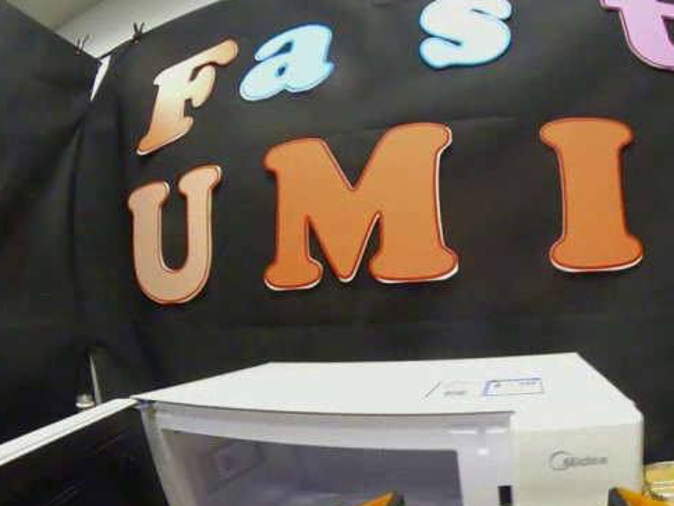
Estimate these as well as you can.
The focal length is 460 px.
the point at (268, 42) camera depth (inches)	35.5
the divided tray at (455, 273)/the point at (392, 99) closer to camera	Divided tray not found.
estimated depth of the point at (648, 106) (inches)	23.0
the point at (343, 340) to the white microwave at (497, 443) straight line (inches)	19.3
